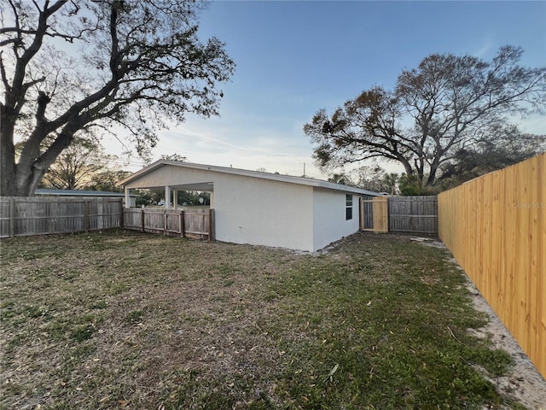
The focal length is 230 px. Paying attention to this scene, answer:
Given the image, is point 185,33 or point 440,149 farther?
point 440,149

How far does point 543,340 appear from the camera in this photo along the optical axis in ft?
6.35

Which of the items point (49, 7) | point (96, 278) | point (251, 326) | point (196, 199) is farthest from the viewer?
point (196, 199)

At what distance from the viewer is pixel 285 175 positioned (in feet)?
24.2

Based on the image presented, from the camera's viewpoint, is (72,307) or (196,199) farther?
(196,199)

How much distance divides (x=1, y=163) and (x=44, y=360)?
1380cm

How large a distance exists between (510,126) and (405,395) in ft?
71.9

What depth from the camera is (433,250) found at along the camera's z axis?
7555mm

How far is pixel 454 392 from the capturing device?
6.20 ft

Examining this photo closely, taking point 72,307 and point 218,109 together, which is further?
point 218,109

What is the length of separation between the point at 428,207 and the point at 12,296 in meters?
13.9

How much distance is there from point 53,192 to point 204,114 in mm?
21399

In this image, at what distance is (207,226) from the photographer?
371 inches

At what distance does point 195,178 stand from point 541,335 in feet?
33.8

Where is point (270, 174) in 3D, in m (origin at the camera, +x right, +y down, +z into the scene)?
(-0.10, -0.99, 7.68)

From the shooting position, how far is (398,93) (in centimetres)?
1825

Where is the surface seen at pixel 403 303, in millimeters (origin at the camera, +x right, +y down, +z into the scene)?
(2007, 1520, 3609)

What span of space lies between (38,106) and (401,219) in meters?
18.8

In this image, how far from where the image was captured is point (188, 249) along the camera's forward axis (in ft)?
24.8

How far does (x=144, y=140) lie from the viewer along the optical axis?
14.8 metres

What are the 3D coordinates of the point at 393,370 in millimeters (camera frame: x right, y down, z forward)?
(1106, 1513, 2145)

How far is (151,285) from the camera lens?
4355mm

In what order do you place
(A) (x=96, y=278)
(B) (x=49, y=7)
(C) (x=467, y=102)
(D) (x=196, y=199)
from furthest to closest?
1. (D) (x=196, y=199)
2. (C) (x=467, y=102)
3. (B) (x=49, y=7)
4. (A) (x=96, y=278)
